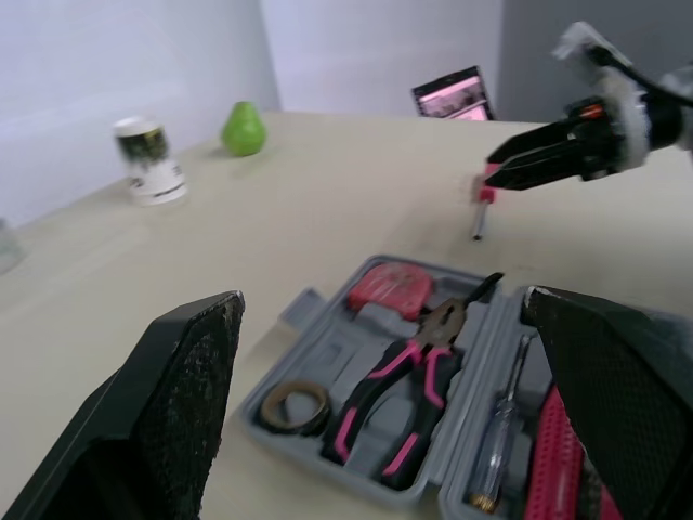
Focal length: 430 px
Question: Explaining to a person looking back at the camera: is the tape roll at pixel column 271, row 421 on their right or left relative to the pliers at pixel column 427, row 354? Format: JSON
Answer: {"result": "right"}

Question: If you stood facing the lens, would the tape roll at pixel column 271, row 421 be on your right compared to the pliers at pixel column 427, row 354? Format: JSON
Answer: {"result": "yes"}

